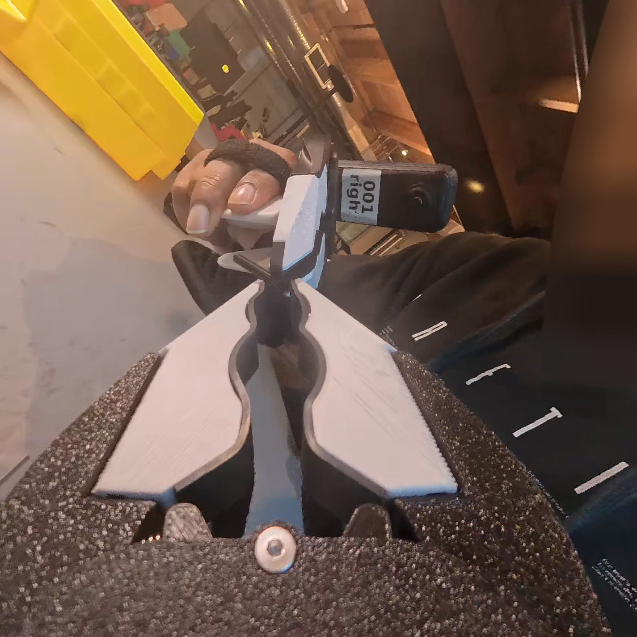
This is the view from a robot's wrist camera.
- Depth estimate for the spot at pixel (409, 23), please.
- 360.4 cm
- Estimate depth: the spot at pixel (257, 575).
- 4.8 cm
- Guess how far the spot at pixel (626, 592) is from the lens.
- 19.7 cm
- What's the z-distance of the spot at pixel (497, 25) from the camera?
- 353.4 cm
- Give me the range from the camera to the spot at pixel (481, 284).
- 37.9 cm
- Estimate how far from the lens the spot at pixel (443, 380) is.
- 28.9 cm
